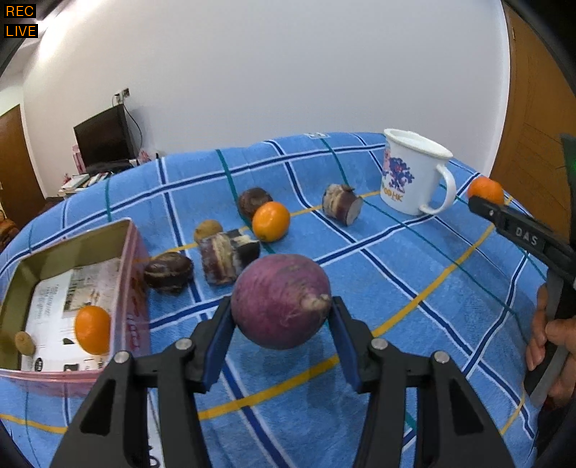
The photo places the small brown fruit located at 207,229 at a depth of 20.2 cm.
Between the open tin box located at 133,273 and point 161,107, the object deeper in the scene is point 161,107.
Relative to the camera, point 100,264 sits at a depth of 18.3 cm.
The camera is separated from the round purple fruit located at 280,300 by 8.6 cm.
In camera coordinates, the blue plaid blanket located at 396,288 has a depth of 17.0 cm.
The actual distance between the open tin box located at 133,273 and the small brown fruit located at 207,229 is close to 8.3 cm.
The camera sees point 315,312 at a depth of 8.7 cm.
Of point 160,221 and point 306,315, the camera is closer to point 306,315.
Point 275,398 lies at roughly 11.0 cm from the camera.
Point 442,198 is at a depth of 27.9 cm.
